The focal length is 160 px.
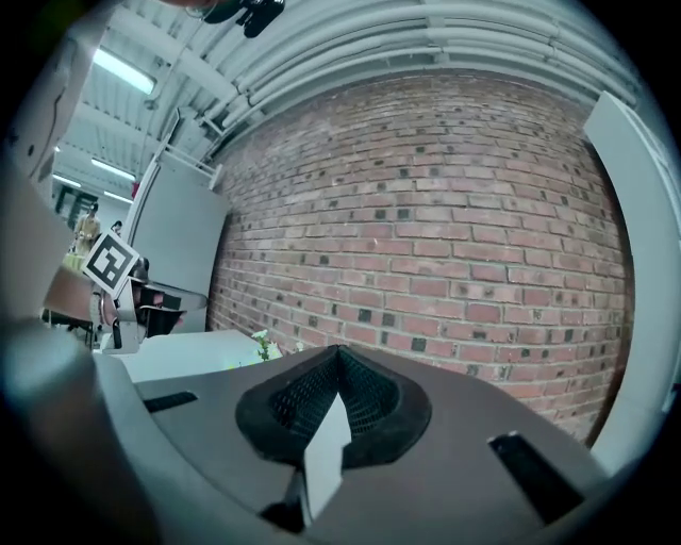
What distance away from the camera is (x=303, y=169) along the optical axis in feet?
2.421

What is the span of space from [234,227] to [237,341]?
2.341 feet

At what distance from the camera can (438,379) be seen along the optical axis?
63 millimetres

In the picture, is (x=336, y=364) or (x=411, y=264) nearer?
(x=336, y=364)

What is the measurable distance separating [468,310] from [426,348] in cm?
16.6

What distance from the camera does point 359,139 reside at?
629 mm

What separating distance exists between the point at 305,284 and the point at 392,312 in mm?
335

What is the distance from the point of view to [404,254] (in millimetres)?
485

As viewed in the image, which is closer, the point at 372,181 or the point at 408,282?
the point at 408,282

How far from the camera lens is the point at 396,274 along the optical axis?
488 mm

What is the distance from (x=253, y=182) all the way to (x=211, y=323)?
3.279ft

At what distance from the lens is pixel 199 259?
77.2 centimetres

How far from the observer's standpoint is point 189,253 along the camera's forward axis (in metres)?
0.714

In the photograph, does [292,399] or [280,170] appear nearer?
[292,399]

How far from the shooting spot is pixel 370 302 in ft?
1.659

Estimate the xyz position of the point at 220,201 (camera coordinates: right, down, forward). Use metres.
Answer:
(-0.757, -0.437, 0.843)

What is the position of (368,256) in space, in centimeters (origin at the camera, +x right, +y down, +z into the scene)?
(9.6, -4.8, 53.3)

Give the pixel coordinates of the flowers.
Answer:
(263,344)
